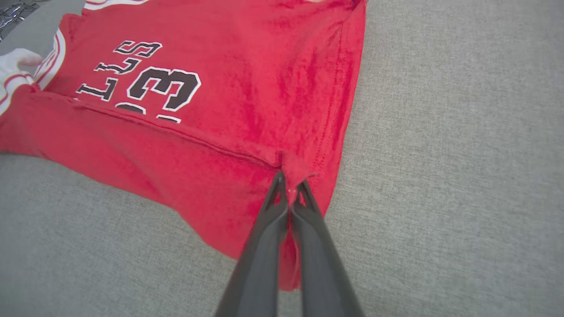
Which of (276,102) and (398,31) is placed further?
(398,31)

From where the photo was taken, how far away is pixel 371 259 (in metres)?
0.132

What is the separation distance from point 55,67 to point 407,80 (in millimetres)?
413

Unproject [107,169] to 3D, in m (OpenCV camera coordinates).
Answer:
(-0.151, 0.010, 0.185)

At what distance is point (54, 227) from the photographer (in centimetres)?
18.8

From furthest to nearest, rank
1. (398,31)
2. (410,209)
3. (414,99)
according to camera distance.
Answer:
(398,31), (414,99), (410,209)

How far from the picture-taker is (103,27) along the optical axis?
0.920 ft

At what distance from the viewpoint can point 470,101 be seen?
15.7 cm

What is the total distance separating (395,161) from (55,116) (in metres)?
0.315

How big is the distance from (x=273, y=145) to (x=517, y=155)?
0.542 feet

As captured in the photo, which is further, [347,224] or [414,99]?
[414,99]

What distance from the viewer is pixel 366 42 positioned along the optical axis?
0.644 feet

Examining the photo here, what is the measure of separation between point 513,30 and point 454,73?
3.34 inches

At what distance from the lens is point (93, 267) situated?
0.169 metres

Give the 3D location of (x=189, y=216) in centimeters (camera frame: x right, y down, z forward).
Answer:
(-6.6, 4.3, 15.7)

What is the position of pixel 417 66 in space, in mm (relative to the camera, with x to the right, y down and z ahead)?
(113, -76, 177)

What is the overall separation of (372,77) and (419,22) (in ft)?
0.277

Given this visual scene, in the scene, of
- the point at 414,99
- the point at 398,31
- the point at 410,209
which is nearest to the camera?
the point at 410,209

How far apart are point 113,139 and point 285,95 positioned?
0.152 m

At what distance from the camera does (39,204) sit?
20.0cm

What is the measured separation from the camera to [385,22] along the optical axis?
20.5 centimetres

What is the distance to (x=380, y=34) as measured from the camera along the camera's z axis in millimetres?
198
